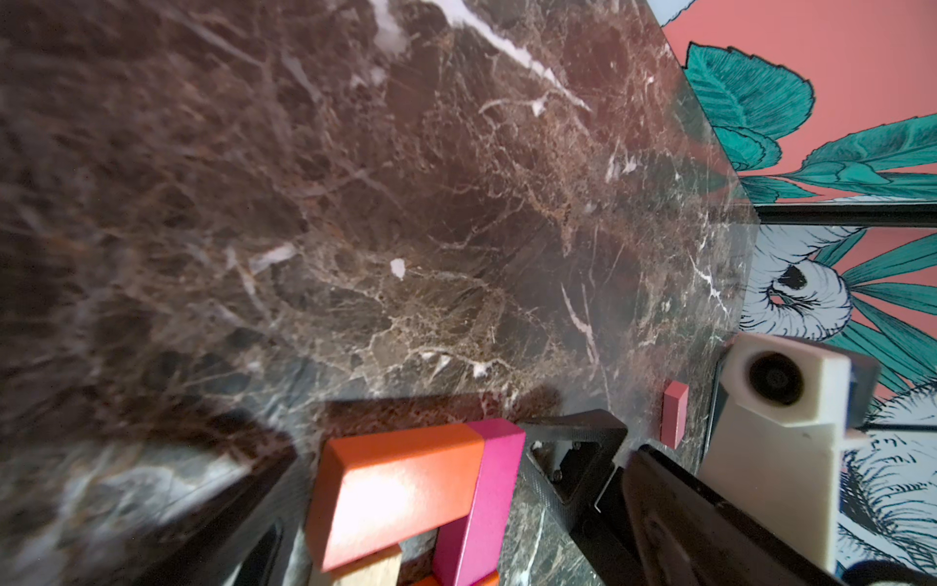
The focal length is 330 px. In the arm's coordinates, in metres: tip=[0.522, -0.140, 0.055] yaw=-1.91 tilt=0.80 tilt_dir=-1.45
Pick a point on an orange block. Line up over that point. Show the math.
Orange block: at (400, 492)
Going straight down, the gripper lands at: (410, 431)
Gap right in the picture ≈ -0.009 m
Gap up in the picture ≈ -0.014 m
Picture right, in the arm's axes = (cos(yaw), sin(yaw)) = (cos(-1.91), sin(-1.91)) = (-0.333, -0.943)
Picture up, in the arm's axes = (-sin(yaw), cos(yaw)) = (0.943, -0.333)
Move = gap right * picture right + gap up * picture up = -0.009 * (-0.333, -0.943) + (-0.014) * (0.943, -0.333) = (-0.010, 0.013) m
Goal = tip + move = (0.522, -0.140) + (-0.010, 0.013) = (0.512, -0.127) m
Length of the move = sqrt((-0.010)^2 + 0.013^2) = 0.016 m
Lined up already (within 0.02 m)? 0.016 < 0.02, so yes
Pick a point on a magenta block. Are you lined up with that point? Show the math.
Magenta block: at (481, 503)
Going straight down, the gripper lands at: (410, 431)
Gap right in the picture ≈ 0.030 m
Gap up in the picture ≈ -0.040 m
Picture right, in the arm's axes = (cos(yaw), sin(yaw)) = (cos(-1.91), sin(-1.91)) = (-0.333, -0.943)
Picture up, in the arm's axes = (-sin(yaw), cos(yaw)) = (0.943, -0.333)
Move = gap right * picture right + gap up * picture up = 0.030 * (-0.333, -0.943) + (-0.040) * (0.943, -0.333) = (-0.048, -0.015) m
Goal = tip + move = (0.522, -0.140) + (-0.048, -0.015) = (0.474, -0.155) m
Length of the move = sqrt((-0.048)^2 + (-0.015)^2) = 0.050 m
Lined up (within 0.02 m)? 0.050 >= 0.02, so no
